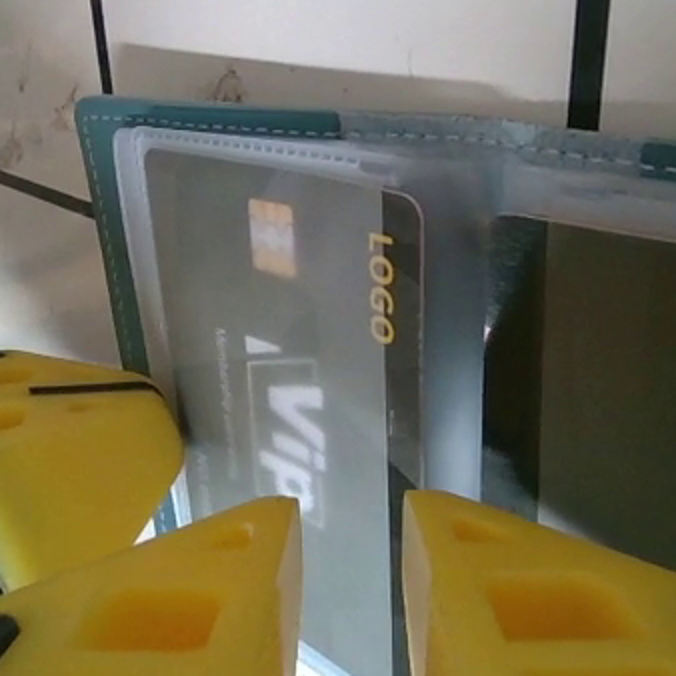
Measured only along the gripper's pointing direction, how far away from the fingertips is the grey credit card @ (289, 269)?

3.2 centimeters

